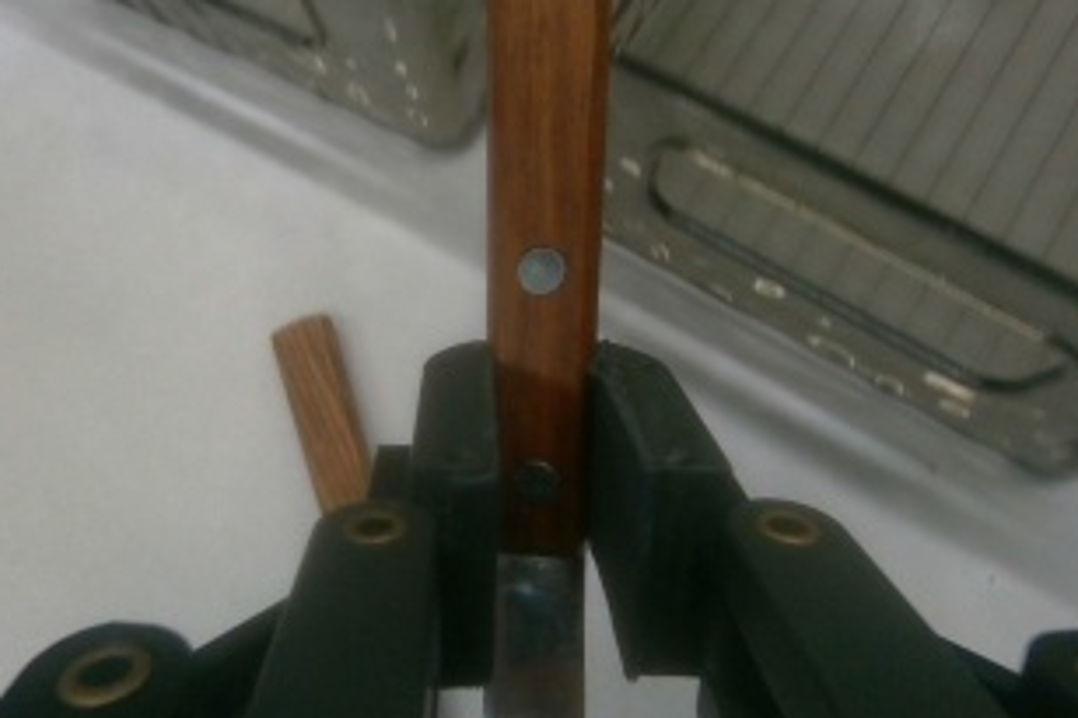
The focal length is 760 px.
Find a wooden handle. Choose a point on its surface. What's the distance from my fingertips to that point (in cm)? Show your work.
Where the fingertips would meet: at (531, 394), depth: about 11.2 cm
Wooden handle: at (306, 341), depth: about 20.0 cm
Ahead = object depth - fingertip depth = 20.0 - 11.2 = 8.8 cm
Right of the fingertips: about -5.2 cm
Down from the fingertips: about -0.9 cm
Total distance = sqrt(ahead^2 + right^2 + down^2) = sqrt(8.8^2 + (-5.2)^2 + (-0.9)^2) = 10.3 cm
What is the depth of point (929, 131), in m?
0.203
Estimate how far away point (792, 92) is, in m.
0.210
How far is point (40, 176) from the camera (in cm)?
23.5
